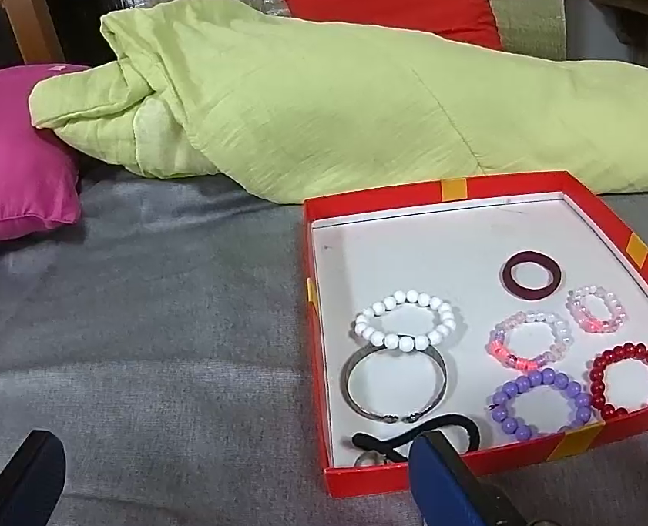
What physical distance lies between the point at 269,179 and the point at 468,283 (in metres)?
0.220

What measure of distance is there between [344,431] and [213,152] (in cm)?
29.5

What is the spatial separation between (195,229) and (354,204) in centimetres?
17.4

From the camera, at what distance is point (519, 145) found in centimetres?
44.2

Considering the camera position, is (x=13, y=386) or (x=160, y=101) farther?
(x=160, y=101)

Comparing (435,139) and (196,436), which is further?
(435,139)

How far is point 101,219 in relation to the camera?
1.711 feet

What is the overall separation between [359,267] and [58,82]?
0.389 m

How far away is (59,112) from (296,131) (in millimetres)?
262

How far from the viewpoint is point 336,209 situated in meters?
0.430

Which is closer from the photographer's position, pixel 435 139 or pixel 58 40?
pixel 435 139

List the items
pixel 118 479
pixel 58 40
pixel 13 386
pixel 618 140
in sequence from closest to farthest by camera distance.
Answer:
pixel 118 479, pixel 13 386, pixel 618 140, pixel 58 40

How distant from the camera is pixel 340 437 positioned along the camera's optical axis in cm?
25.2

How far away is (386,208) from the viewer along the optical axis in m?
0.432

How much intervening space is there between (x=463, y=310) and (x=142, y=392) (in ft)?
0.752

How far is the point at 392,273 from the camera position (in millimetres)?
366

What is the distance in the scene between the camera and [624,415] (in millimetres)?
206

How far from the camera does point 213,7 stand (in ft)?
1.737

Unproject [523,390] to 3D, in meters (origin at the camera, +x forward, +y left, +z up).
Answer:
(0.257, -0.121, -0.071)

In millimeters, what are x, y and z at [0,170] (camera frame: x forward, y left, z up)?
(435, 356, 114)

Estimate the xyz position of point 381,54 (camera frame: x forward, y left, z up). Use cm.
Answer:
(44.0, -6.4, 20.7)

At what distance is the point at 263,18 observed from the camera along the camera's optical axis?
1.903 feet

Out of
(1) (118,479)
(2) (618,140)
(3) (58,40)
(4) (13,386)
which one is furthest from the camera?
(3) (58,40)
